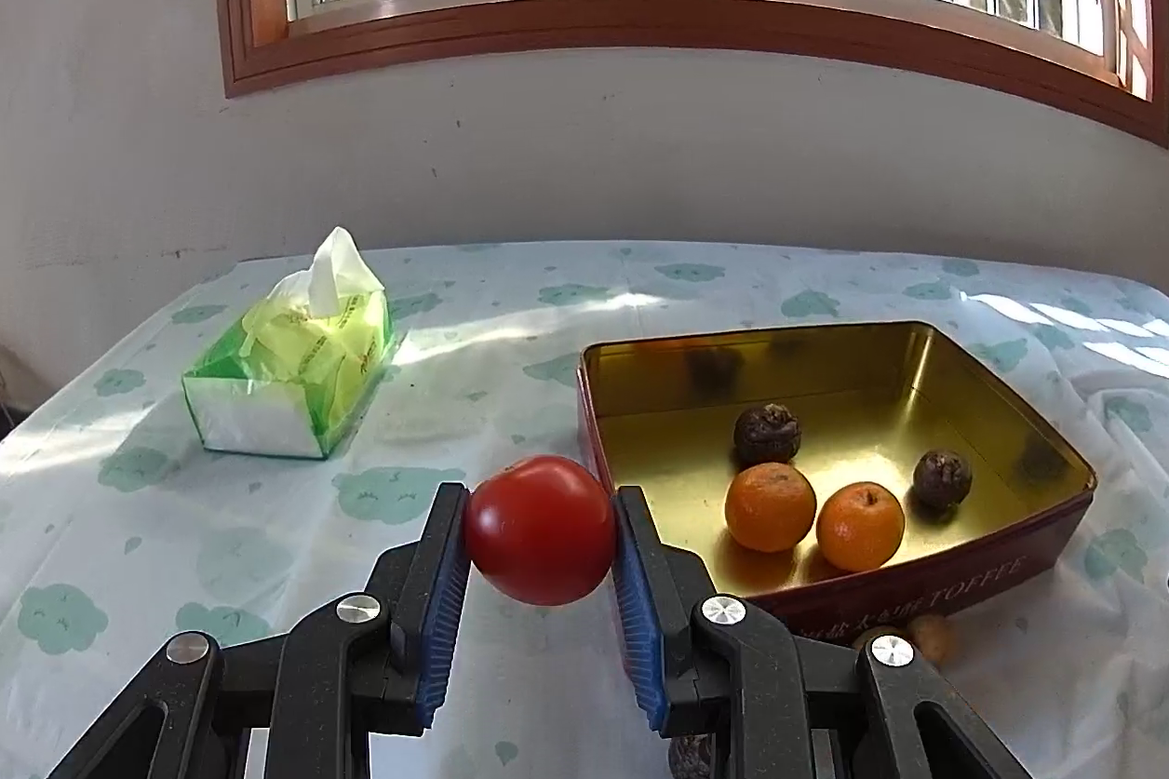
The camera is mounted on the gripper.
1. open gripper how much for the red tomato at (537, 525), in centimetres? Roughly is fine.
3 cm
